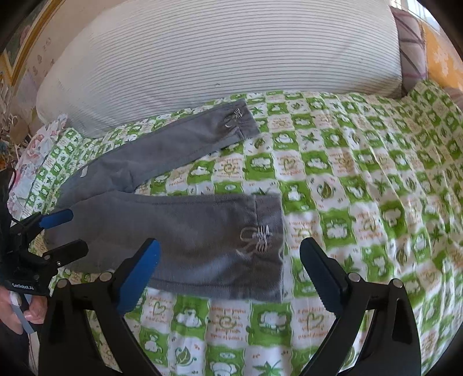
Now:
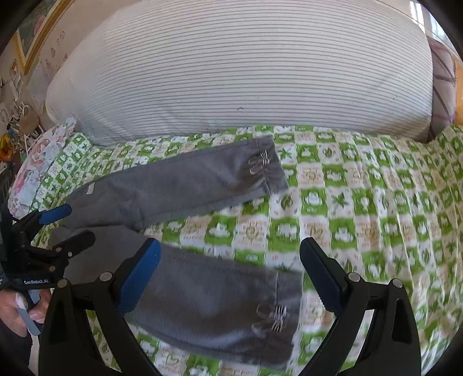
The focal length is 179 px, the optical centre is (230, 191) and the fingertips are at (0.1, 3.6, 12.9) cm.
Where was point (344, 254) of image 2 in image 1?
[320, 178]
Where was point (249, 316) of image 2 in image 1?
[233, 241]
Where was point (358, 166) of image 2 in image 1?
[325, 113]
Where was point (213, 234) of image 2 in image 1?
[195, 174]
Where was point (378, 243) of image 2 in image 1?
[353, 169]
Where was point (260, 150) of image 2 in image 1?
[233, 109]
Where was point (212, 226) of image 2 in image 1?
[194, 169]
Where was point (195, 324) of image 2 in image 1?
[180, 260]
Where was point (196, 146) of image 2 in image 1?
[179, 118]
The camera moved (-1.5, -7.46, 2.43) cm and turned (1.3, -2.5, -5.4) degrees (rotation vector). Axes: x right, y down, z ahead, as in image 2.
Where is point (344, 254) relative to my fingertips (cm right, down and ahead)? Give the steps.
Same point in image 1: (320, 178)
Lens distortion: too large to triangulate
Estimated depth: about 16.9 cm
Right of the camera: about 13.5 cm
Down from the camera: about 7.5 cm
Offset = (right, down, depth) - fingertips = (13.5, 7.5, 16.9) - (0.1, 3.6, 12.9) = (13.4, 3.9, 4.0) cm
Between the fingers? no
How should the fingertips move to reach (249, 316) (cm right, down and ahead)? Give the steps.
Same point in image 1: (233, 241)
Lens distortion: too large to triangulate
Estimated depth: about 15.3 cm
Right of the camera: about 2.1 cm
Down from the camera: about 13.2 cm
Offset = (right, down, depth) - fingertips = (2.1, 13.2, 15.3) - (0.1, 3.6, 12.9) = (2.0, 9.6, 2.4) cm
Between the fingers? no
